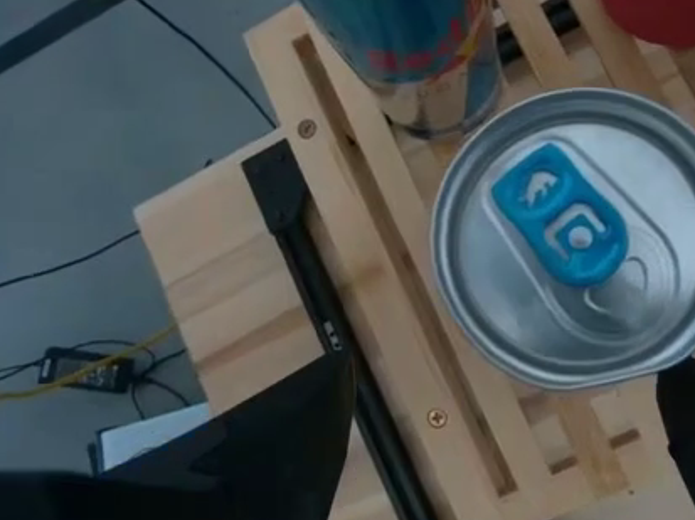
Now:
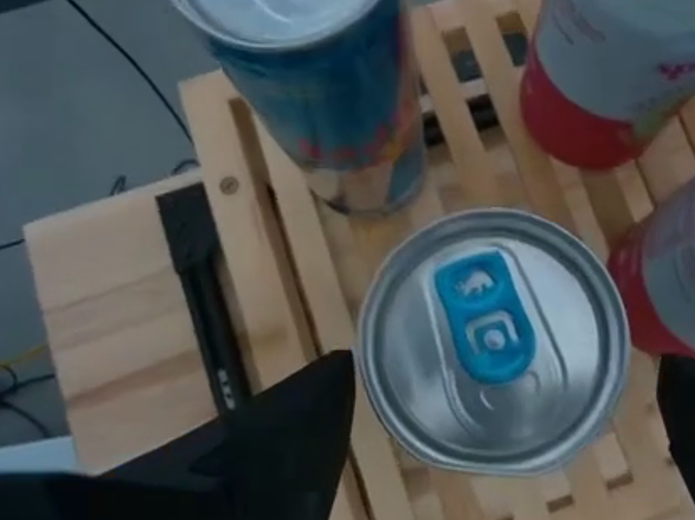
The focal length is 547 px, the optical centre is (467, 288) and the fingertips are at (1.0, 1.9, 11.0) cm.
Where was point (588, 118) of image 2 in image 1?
out of view
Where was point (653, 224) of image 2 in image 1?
out of view
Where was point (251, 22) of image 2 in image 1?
out of view
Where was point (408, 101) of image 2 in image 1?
out of view
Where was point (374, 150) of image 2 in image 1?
[448, 51]
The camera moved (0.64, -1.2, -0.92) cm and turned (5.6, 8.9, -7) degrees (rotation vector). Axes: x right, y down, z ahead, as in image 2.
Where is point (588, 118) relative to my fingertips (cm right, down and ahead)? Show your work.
In image 1: out of view, so can't triangulate
Estimated depth ≈ 19.9 cm
Right of the camera = (x - centre x) * depth / focal length = (588 - 467) * 19.9 / 547 = 4.4 cm
Down from the camera = (y - centre y) * depth / focal length = (118 - 288) * 19.9 / 547 = -6.2 cm
Offset = (right, down, depth) - fingertips = (4.4, -6.2, 19.9) - (1.0, 1.9, 11.0) = (3.4, -8.1, 8.9) cm
Would closing now pinch that exact spot? no
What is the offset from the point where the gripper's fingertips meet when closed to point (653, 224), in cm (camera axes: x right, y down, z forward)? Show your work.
In image 1: out of view, so can't triangulate
Estimated depth ≈ 18.5 cm
Right of the camera = (x - centre x) * depth / focal length = (653 - 467) * 18.5 / 547 = 6.3 cm
Down from the camera = (y - centre y) * depth / focal length = (224 - 288) * 18.5 / 547 = -2.2 cm
Offset = (right, down, depth) - fingertips = (6.3, -2.2, 18.5) - (1.0, 1.9, 11.0) = (5.3, -4.1, 7.5) cm
Would closing now pinch that exact spot? no
